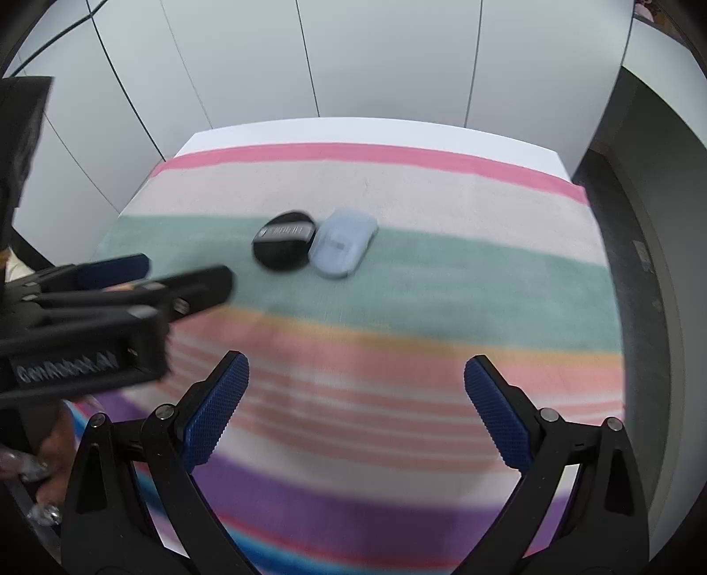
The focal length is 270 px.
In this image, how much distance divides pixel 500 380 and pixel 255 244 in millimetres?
183

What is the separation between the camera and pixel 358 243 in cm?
18.9

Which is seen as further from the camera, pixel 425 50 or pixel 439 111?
pixel 439 111

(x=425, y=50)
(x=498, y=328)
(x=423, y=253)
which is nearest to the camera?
(x=498, y=328)

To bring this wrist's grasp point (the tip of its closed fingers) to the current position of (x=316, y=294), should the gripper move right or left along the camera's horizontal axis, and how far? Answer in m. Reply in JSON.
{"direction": "left", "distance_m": 0.027}

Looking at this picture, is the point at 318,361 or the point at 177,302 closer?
the point at 177,302

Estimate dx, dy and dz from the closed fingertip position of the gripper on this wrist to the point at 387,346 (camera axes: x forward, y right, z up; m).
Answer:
(0.038, 0.020, -0.004)

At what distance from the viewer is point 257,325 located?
181 millimetres

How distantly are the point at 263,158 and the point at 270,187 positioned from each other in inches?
2.22

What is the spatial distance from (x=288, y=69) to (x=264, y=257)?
0.751 m

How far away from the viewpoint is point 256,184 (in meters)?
0.250

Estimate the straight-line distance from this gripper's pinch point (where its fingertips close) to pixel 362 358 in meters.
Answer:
0.037

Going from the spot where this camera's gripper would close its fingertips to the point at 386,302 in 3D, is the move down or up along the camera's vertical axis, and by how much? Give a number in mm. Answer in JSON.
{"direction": "up", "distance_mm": 22}

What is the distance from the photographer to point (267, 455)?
0.139 m

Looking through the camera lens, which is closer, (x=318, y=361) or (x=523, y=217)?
(x=318, y=361)

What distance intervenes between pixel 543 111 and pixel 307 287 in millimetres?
828

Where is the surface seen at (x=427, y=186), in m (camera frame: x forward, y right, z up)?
(0.227, 0.065, 0.083)

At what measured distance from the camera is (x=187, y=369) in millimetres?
168

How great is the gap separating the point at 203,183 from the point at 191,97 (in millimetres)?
848

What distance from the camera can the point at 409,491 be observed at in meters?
0.123

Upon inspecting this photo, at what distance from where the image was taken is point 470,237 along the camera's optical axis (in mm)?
199

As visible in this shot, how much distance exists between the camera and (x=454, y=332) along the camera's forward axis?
0.166 meters

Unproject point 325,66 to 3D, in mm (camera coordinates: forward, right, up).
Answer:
(595, -82, 607)

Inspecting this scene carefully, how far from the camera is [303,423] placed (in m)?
0.148

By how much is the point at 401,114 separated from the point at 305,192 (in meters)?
0.652

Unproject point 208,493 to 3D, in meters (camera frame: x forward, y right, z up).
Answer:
(0.124, -0.100, -0.146)

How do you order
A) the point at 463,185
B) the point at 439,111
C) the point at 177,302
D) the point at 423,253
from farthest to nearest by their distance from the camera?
the point at 439,111
the point at 463,185
the point at 423,253
the point at 177,302
